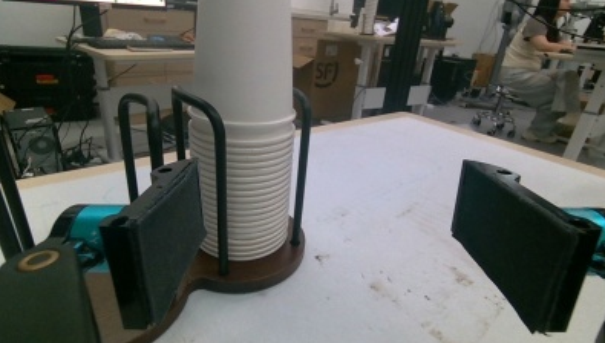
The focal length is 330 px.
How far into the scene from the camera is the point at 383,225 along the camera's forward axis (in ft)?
1.068

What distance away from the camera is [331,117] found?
9.251ft

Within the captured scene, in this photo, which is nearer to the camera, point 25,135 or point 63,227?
point 63,227

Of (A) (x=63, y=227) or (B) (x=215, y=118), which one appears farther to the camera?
(B) (x=215, y=118)

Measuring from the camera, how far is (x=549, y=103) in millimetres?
2738

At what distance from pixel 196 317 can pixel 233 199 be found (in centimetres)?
7.7

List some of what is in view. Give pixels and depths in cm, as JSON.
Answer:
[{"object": "brown cup holder", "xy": [258, 270], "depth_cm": 23.7}]

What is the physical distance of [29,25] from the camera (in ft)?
7.221

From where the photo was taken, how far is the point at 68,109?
230.0cm

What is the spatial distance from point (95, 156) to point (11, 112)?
0.424 meters

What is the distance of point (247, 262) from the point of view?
0.793 feet

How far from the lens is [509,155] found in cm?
56.6

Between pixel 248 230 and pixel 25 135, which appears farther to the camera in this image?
pixel 25 135

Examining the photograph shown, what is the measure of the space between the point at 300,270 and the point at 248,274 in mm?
44

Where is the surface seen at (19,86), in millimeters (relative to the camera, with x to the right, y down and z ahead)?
(-1852, -556, 2123)

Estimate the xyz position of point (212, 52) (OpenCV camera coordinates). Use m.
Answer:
(-0.053, -0.070, 0.195)

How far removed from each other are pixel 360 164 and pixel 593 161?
292.7 centimetres

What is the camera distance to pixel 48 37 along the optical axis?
2.274 m
